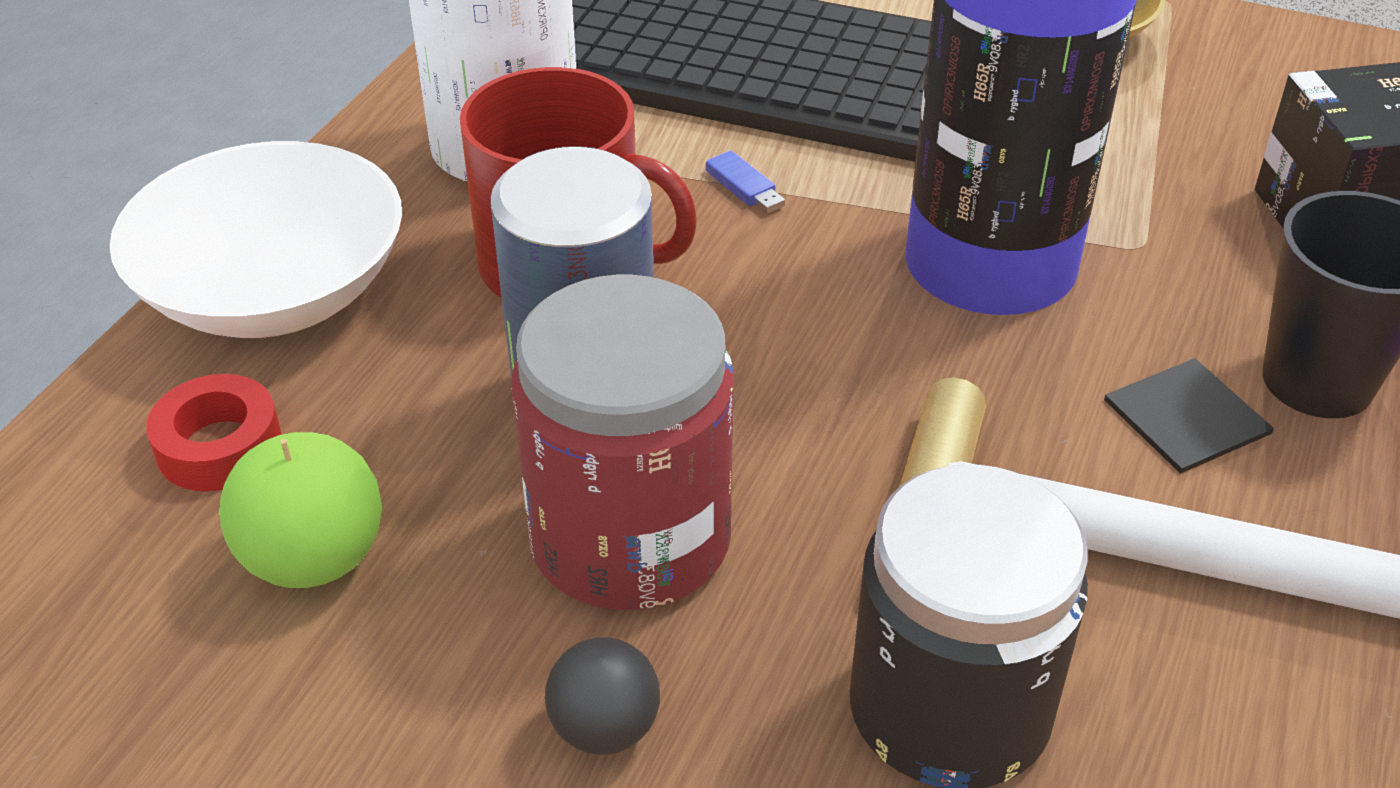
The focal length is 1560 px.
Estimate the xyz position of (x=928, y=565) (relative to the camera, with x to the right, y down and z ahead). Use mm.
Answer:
(76, 57, 522)

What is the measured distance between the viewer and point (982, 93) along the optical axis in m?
0.690

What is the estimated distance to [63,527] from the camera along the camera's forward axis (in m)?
0.670

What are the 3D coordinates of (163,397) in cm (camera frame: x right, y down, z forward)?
(-24.0, 0.2, 70.0)

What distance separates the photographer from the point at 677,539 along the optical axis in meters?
0.608

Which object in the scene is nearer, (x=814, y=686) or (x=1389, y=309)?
(x=814, y=686)

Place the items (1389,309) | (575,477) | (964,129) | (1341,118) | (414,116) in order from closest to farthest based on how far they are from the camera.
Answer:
(575,477) → (1389,309) → (964,129) → (1341,118) → (414,116)

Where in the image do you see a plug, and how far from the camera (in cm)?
(744,181), 83.7 cm

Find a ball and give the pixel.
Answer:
(602, 695)

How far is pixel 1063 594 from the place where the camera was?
51.4 cm

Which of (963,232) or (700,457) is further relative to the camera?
(963,232)

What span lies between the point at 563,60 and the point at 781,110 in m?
0.133

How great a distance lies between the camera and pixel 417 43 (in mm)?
806

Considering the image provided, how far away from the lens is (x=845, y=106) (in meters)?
0.872

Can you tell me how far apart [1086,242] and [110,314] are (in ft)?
4.872

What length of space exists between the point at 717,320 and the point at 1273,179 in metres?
0.383

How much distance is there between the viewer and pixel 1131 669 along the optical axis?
0.615 metres

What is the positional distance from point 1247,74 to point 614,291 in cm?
50.5

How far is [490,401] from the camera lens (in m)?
0.726
